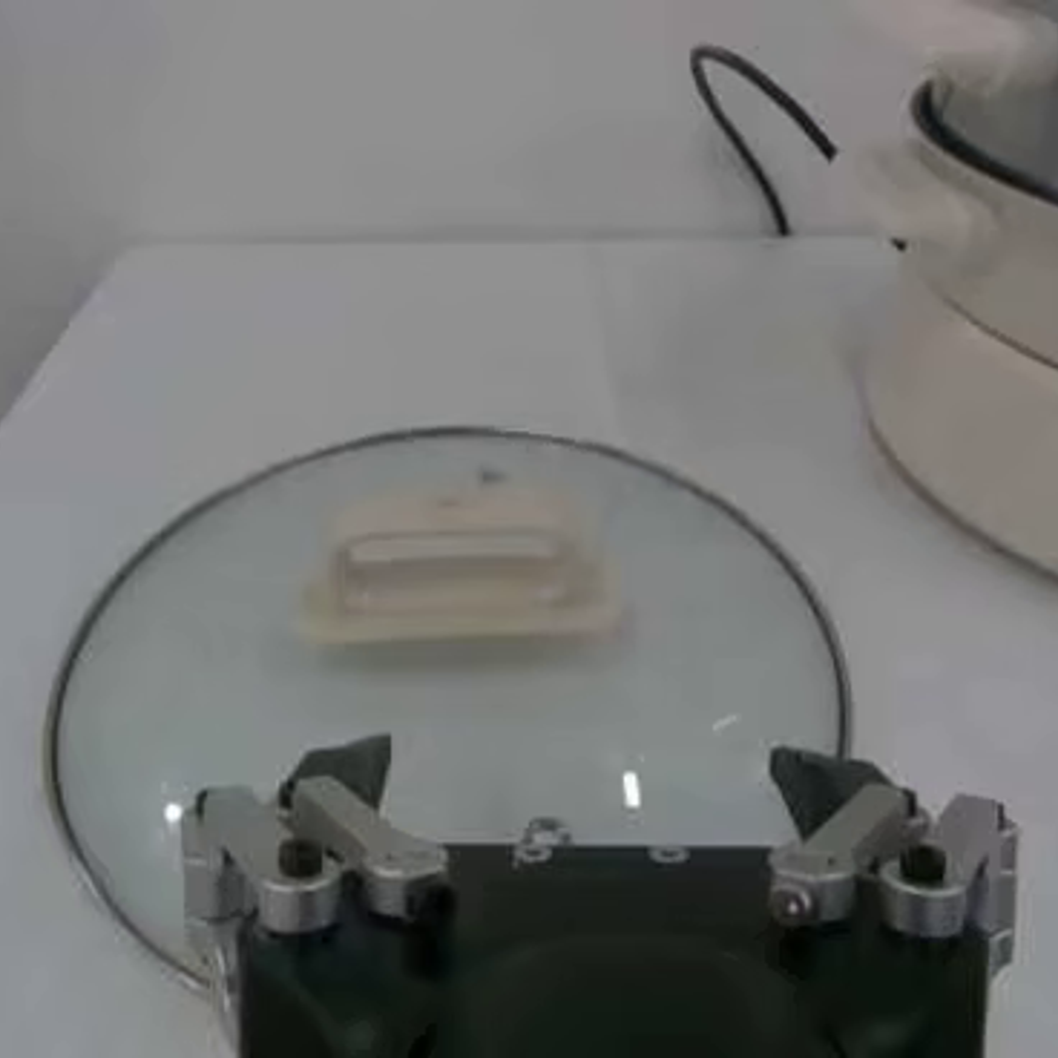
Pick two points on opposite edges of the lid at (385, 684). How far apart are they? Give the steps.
Real size ≈ 27.9 cm
Edges: (46, 763), (807, 586)
Apparent size = √((807 - 46)² + (763 - 586)²) = 781 px
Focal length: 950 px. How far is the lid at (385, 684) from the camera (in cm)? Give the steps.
Depth = focal length · real size / apparent size = 950 · 27.9 / 781 = 33.9 cm
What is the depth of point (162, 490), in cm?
42.5
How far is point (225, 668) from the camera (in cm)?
33.6
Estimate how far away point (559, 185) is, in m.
0.63
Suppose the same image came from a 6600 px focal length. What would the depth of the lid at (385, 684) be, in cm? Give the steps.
Depth = focal length · real size / apparent size = 6600 · 27.9 / 781 = 235.8 cm
